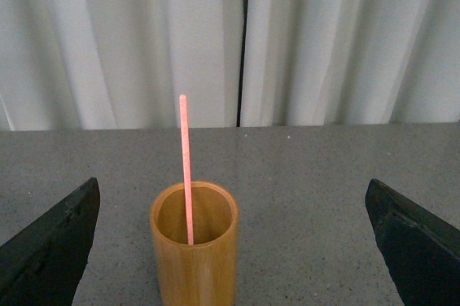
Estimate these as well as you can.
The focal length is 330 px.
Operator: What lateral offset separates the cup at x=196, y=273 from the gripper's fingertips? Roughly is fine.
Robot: Left: 11 millimeters
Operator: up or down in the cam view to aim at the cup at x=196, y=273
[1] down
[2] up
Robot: [1]
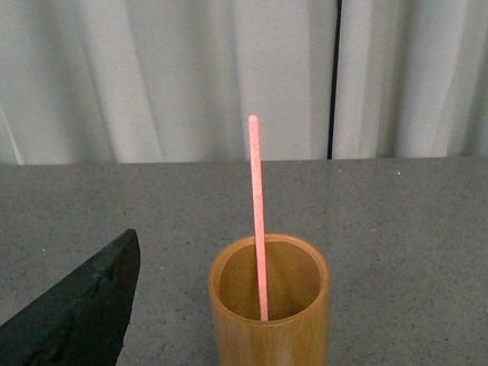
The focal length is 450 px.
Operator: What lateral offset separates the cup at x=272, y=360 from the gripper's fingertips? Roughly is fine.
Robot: Left: 11 millimeters
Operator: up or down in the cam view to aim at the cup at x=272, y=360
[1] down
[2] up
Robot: [1]
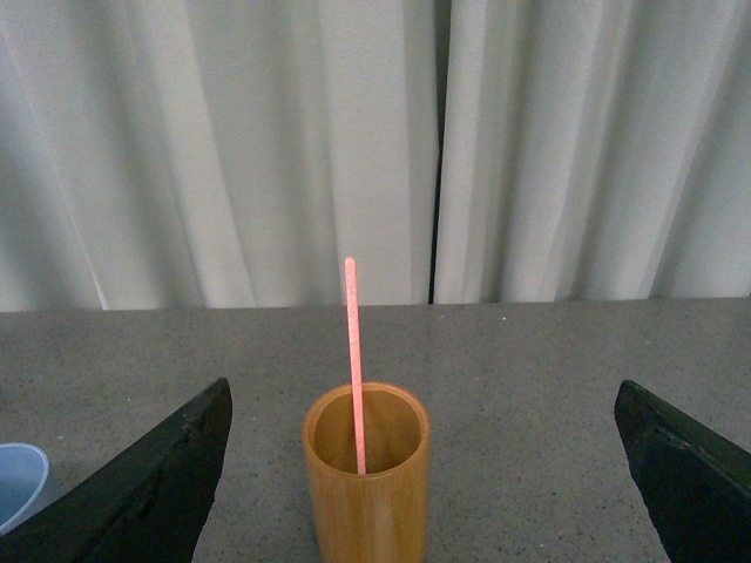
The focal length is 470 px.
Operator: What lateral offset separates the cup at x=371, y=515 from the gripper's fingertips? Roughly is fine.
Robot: Left: 11 millimeters
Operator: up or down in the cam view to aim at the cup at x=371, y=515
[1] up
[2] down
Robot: [2]
